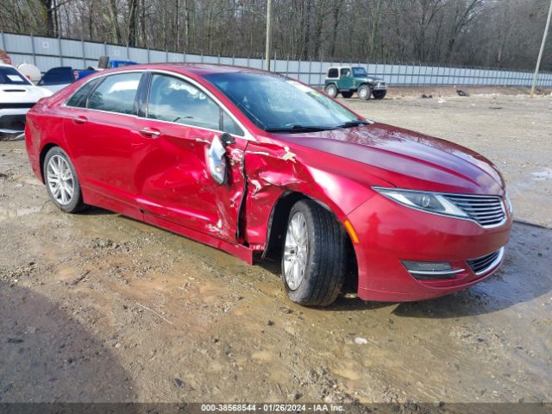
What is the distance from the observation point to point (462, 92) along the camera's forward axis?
139 feet

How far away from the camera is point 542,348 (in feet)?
9.27

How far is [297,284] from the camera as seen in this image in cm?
307

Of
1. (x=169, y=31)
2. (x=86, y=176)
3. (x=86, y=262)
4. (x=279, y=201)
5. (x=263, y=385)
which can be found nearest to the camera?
(x=263, y=385)

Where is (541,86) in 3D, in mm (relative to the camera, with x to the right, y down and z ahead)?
(37305, -16924, 64188)

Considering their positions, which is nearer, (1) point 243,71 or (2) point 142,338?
(2) point 142,338

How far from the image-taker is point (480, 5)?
235ft

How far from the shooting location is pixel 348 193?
8.82 feet

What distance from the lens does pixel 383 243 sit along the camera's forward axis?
104 inches

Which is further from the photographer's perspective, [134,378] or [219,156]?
[219,156]

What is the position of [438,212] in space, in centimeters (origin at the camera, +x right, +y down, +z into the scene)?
(95, 3, 265)

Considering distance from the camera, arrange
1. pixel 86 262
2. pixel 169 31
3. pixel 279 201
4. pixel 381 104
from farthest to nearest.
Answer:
pixel 169 31 → pixel 381 104 → pixel 86 262 → pixel 279 201

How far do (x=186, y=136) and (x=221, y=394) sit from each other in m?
1.93

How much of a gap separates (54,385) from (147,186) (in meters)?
1.86

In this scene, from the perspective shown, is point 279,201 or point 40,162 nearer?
point 279,201

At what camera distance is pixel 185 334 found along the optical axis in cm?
277

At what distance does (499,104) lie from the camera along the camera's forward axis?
97.0 ft

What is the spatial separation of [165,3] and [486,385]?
42065 millimetres

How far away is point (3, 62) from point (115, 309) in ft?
35.1

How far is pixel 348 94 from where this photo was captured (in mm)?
31672

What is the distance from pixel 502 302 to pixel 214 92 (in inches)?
105

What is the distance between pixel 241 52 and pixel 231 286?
1581 inches

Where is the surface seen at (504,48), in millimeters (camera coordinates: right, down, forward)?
(37869, -26272, 75750)
